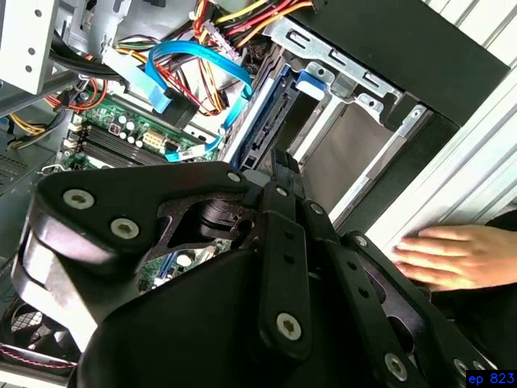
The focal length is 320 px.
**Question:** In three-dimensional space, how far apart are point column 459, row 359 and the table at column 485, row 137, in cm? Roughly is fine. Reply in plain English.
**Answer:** Straight line: 37 centimetres.

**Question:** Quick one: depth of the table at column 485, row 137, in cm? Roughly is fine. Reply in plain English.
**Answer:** It's about 37 centimetres away.

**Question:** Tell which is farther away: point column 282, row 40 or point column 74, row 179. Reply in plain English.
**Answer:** Point column 282, row 40, I'd say.

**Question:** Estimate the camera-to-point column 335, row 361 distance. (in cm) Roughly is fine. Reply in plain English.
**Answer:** Roughly 7 centimetres from the viewpoint.

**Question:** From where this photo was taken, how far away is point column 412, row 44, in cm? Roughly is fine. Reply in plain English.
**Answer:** About 16 centimetres.

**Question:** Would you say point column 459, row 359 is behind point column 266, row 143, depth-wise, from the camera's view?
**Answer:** No.

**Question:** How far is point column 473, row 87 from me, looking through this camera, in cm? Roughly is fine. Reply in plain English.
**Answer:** I'd say 17 centimetres.

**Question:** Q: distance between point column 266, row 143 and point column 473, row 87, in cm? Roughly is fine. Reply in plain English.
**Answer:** About 12 centimetres apart.

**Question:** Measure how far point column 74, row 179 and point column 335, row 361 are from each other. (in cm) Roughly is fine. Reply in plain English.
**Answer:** roughly 7 centimetres

